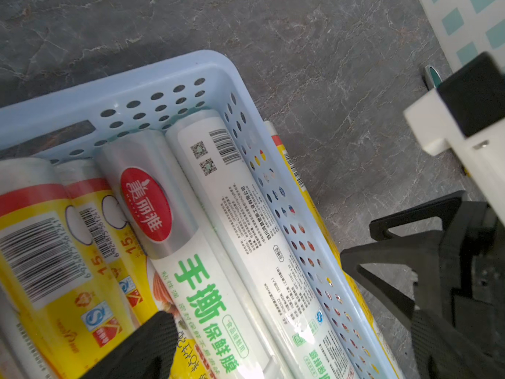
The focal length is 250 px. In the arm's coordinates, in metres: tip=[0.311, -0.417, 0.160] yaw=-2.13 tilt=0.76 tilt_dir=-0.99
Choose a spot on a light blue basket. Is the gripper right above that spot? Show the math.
Light blue basket: pixel (143, 97)
Going straight down, the gripper lands at: (240, 287)
Error right in the image ≈ -0.071 m
Error up in the image ≈ 0.113 m
Image right, in the arm's axes = (cos(yaw), sin(yaw)) = (cos(-2.13), sin(-2.13)) = (-0.531, -0.848)
Image up, in the arm's axes = (-sin(yaw), cos(yaw)) = (0.848, -0.531)
Move = error right × image right + error up × image up = -0.071 × (-0.531, -0.848) + 0.113 × (0.848, -0.531) = (0.134, 0.000) m
New position = tip + move = (0.311, -0.417) + (0.134, 0.000) = (0.445, -0.417) m
Distance to move = √(0.134² + 0.000²) = 0.134 m
Lined up (within 0.02 m)? 0.134 ≥ 0.02, so no
